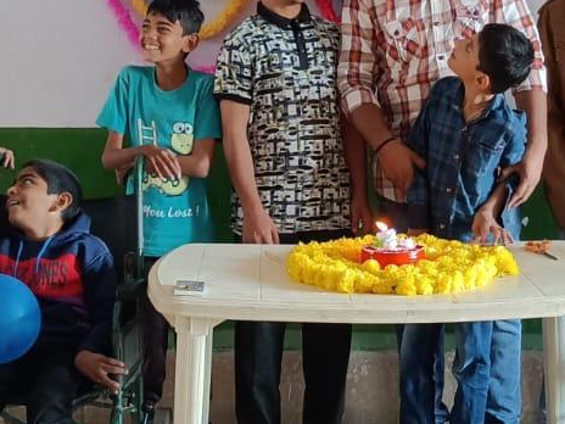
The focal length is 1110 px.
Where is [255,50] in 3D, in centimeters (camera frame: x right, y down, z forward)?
(-8, -47, 321)

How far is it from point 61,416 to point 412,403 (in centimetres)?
113

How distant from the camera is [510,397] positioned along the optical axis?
11.1ft

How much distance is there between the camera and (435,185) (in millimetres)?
3090

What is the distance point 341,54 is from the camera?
10.7 ft

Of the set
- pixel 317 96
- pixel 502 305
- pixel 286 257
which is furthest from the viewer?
pixel 317 96

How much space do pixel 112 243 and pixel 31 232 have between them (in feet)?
0.93

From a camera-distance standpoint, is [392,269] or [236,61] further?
[236,61]

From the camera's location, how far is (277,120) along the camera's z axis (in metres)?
3.26

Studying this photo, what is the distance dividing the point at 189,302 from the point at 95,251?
0.63m

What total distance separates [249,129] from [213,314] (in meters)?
1.10

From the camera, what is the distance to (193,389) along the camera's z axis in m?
2.40

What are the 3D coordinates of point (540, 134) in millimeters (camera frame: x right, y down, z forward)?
(733, -221, 3151)

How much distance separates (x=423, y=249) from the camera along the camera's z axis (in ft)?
8.58

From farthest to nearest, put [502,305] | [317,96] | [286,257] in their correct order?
1. [317,96]
2. [286,257]
3. [502,305]

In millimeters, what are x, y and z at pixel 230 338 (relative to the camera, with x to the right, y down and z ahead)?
(-178, 433, 3847)

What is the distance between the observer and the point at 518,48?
289cm

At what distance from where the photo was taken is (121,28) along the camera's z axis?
365 cm

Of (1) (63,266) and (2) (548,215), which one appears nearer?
(1) (63,266)

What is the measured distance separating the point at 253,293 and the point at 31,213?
77 cm

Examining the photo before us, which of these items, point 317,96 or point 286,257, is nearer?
point 286,257

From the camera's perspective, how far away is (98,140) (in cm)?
370

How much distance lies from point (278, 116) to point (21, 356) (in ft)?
3.42
